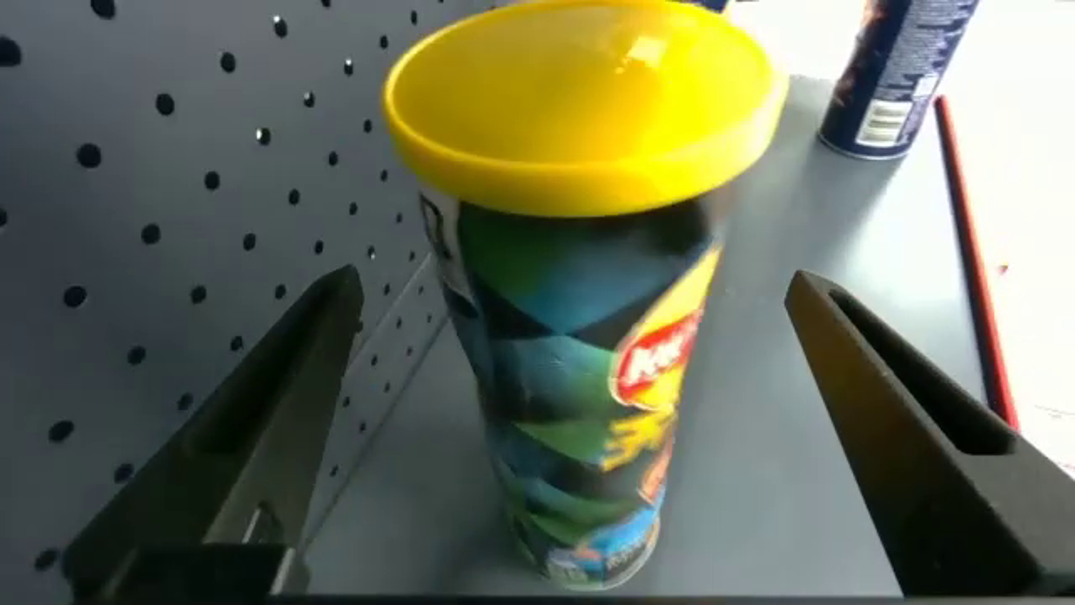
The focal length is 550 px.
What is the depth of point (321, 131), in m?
0.197
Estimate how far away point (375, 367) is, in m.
0.266
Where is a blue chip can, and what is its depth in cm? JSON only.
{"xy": [889, 76], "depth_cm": 36.8}
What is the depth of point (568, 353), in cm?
11.0
